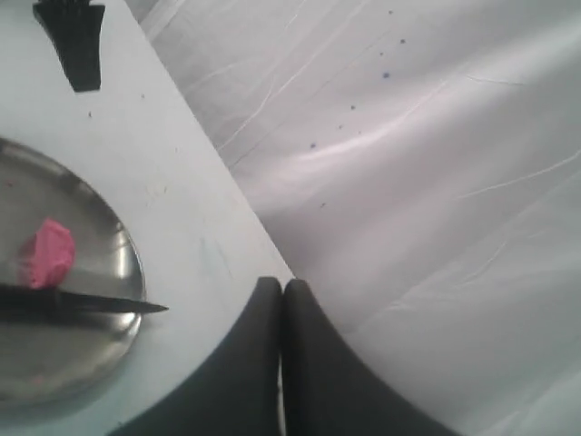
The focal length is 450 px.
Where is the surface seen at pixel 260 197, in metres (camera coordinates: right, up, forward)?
(-0.059, 0.000, 0.889)

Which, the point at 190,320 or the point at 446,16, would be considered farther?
the point at 446,16

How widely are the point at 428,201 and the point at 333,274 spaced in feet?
0.695

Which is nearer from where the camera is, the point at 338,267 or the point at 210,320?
the point at 210,320

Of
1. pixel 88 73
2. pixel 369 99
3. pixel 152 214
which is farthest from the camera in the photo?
pixel 369 99

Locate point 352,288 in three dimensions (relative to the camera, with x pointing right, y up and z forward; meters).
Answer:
(0.111, -0.161, 0.792)

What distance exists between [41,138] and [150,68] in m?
0.395

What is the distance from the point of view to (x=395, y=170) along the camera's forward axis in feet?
2.515

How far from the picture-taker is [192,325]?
50.9cm

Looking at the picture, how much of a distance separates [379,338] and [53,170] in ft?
1.853

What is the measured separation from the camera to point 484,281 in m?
0.698

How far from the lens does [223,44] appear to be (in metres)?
0.926

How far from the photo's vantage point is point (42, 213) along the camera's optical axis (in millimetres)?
453

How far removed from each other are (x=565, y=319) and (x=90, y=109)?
745 mm

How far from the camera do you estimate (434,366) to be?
72.7cm

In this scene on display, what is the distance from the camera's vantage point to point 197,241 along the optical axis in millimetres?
623

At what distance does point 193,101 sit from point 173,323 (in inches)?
23.32

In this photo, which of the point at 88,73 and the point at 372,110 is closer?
the point at 88,73

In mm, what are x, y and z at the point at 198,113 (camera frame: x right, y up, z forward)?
(-196, 179, 962)

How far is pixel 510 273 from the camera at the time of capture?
0.684 meters

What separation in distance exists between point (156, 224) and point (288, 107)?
1.282ft

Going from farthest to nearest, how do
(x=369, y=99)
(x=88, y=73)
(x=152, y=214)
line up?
1. (x=369, y=99)
2. (x=152, y=214)
3. (x=88, y=73)

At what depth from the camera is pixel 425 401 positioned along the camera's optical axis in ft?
2.408
